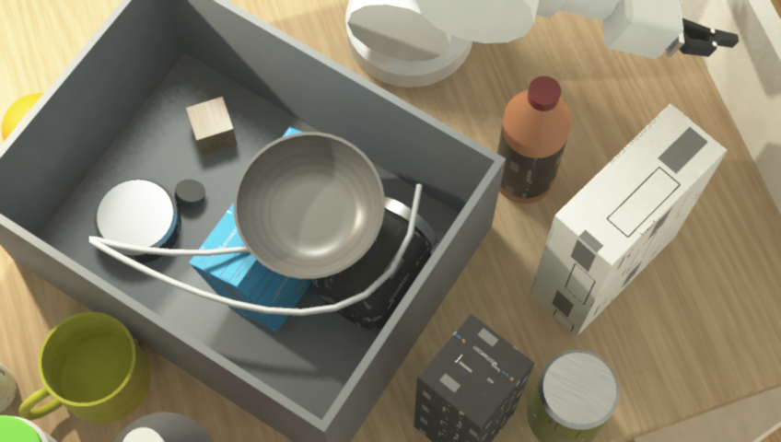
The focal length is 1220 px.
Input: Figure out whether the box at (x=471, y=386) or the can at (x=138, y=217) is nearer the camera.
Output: the box
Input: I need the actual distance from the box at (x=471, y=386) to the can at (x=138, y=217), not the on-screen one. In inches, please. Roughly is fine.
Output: around 17 inches
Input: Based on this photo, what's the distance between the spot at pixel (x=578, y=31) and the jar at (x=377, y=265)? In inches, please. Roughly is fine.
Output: around 15 inches
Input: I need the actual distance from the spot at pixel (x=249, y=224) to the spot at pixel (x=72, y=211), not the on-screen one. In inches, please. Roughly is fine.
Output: around 10 inches
